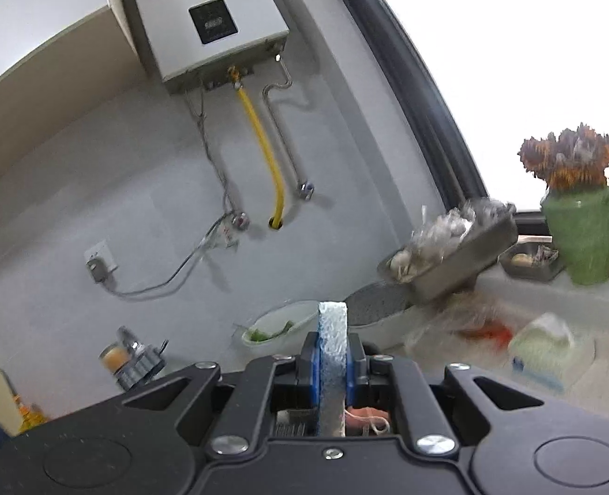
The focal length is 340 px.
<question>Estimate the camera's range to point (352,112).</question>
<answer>About 933 millimetres from the camera.</answer>
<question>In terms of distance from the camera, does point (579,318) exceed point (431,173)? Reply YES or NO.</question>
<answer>NO</answer>
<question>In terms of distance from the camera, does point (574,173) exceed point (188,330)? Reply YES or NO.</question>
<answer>NO</answer>
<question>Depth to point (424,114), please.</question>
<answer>The camera is 861 millimetres from point (424,114).</answer>
